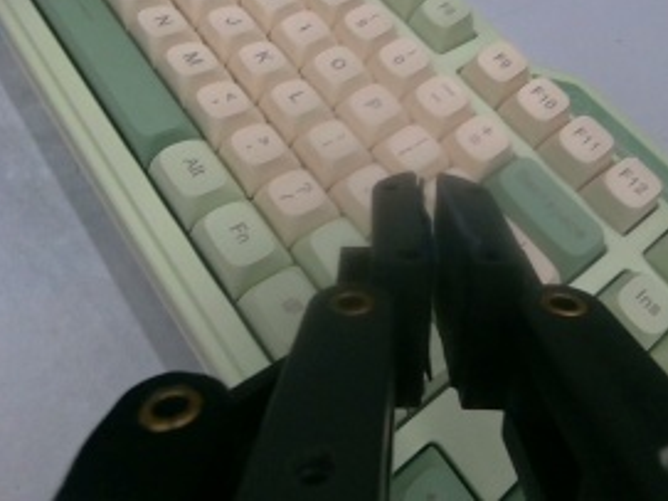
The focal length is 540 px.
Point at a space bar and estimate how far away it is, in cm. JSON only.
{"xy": [151, 119], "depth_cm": 14.8}
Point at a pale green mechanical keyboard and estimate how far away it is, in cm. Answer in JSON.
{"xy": [262, 62], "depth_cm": 16.5}
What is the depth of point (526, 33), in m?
0.253
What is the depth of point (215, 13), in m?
0.172
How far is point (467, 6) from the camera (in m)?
0.187
